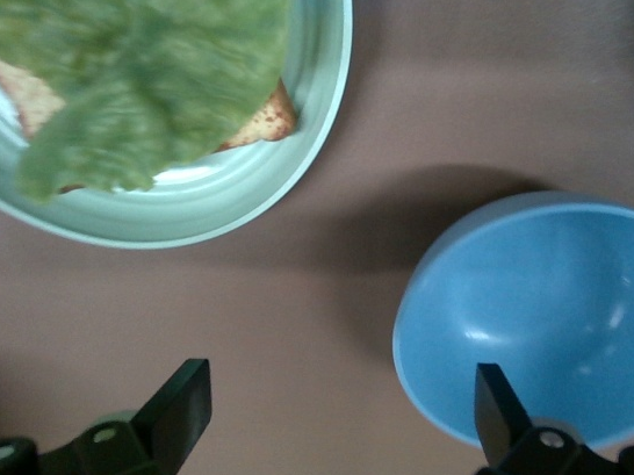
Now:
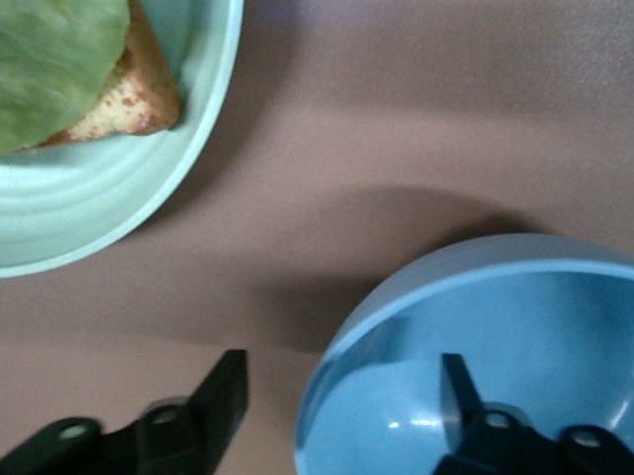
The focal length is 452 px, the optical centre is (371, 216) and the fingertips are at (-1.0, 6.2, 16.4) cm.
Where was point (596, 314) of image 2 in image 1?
[593, 245]
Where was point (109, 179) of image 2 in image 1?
[242, 172]
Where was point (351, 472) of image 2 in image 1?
[433, 370]
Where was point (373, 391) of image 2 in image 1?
[443, 312]
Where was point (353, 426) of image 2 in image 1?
[432, 338]
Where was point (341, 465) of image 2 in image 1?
[427, 365]
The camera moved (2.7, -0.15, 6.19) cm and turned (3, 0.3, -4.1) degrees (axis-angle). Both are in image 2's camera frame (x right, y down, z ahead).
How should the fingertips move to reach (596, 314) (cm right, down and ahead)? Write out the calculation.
In image 1: (593, 245)
Lens distortion: small
Without the rotation = (593, 245) rotated by (-3, -0.3, 4.1) degrees = (588, 285)
Disparity in y = 285 - 314 = -29 px
Pixels from centre = 285 - 216 = 69 px
Depth = (focal length × move down - pixels from centre × move ahead) / disparity = (452 × (-0.15) - 69 × 6.19) / (-29) = (-67.8 - 427.11) / (-29) = -494.91 / (-29) = 17.1 cm
Right of the camera = (x - centre x) × depth / focal length = (596 - 371) × 17.1 / 452 = 8.5 cm
Down from the camera = (y - centre y) × depth / focal length = (314 - 216) × 17.1 / 452 = 3.7 cm
From the fingertips = (right, down, depth) - fingertips = (8.5, 3.7, 17.1) - (-1.0, 6.2, 16.4) = (9.5, -2.5, 0.7) cm
Between the fingers? no
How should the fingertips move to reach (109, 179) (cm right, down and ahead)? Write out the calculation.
In image 1: (242, 172)
Lens distortion: small
Without the rotation = (242, 172) rotated by (-3, -0.3, 4.1) degrees = (243, 187)
Disparity in x = 243 - 109 = 134 px
Pixels from centre = 243 - 371 = -128 px
Depth = (focal length × move right - pixels from centre × move ahead) / disparity = (452 × 2.7 - (-128) × 6.19) / 134 = (1220.4 - (-792.32)) / 134 = 2012.72 / 134 = 15.0 cm
Right of the camera = (x - centre x) × depth / focal length = (109 - 371) × 15.0 / 452 = -8.7 cm
Down from the camera = (y - centre y) × depth / focal length = (179 - 216) × 15.0 / 452 = -1.2 cm
From the fingertips = (right, down, depth) - fingertips = (-8.7, -1.2, 15.0) - (-1.0, 6.2, 16.4) = (-7.7, -7.4, -1.4) cm
Between the fingers? no
